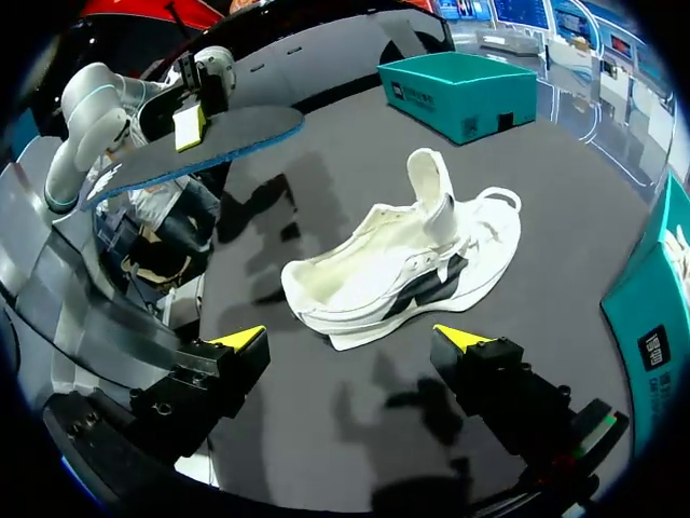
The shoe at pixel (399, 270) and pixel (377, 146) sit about 411 millimeters from each other.
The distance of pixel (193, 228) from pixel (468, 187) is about 1348 millimeters.
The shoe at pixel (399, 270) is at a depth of 173 millimeters.
